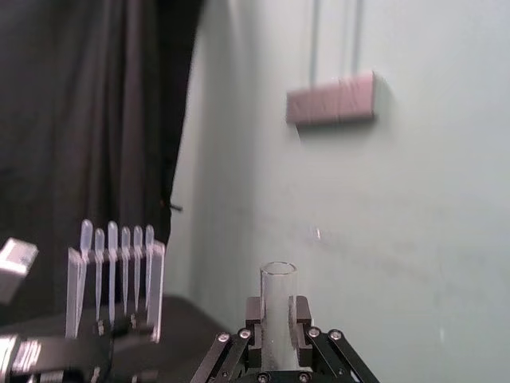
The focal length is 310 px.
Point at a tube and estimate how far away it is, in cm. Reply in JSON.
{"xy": [275, 358], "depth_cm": 14.6}
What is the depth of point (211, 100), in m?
1.24
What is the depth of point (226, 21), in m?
1.17
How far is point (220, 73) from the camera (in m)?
1.20
